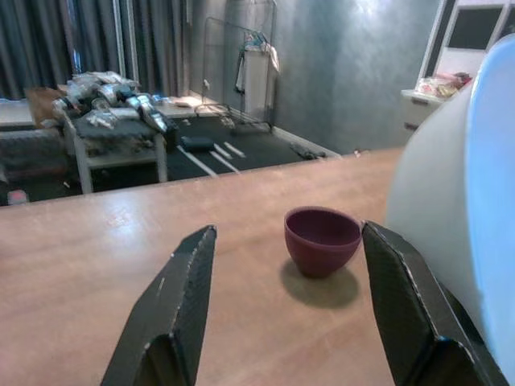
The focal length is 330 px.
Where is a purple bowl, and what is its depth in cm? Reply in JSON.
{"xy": [323, 249], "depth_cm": 36.4}
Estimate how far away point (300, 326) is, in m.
0.332
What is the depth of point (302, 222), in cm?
43.2
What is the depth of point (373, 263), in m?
0.095
